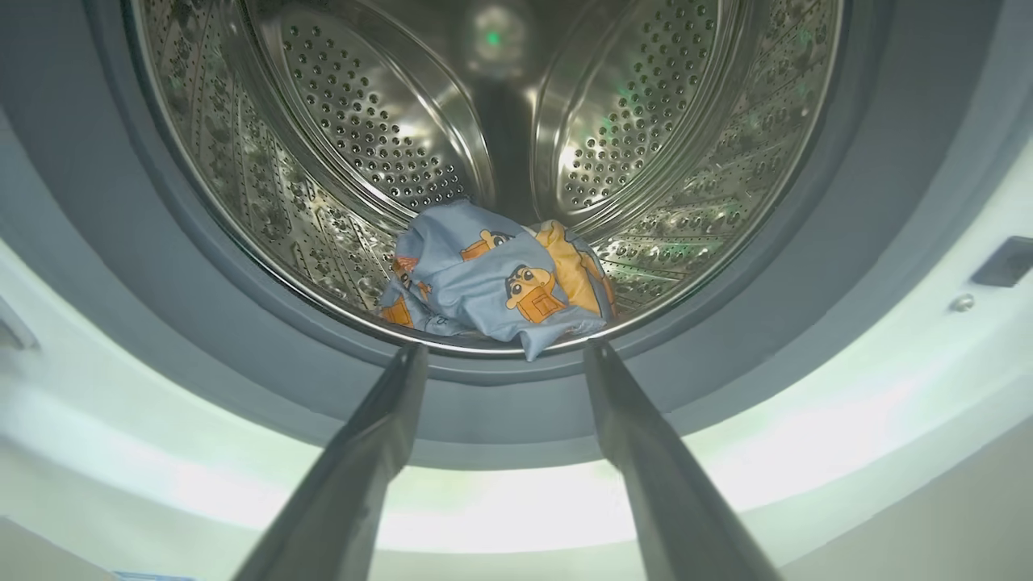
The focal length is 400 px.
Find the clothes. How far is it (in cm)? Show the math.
Position in the image: (496, 279)
Opposite edges: (395, 250), (612, 310)
Size in pixels = sqrt((612 - 395)^2 + (310 - 250)^2) = 225 px
Actual size ≈ 16.8 cm
Distance from the camera = focal length * actual size / size in pixels = 400 * 16.8 / 225 = 29.9 cm
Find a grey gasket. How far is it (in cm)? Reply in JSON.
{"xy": [201, 314], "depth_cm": 15.6}
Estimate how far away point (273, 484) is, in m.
0.191
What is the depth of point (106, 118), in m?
0.123
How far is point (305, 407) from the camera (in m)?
0.178
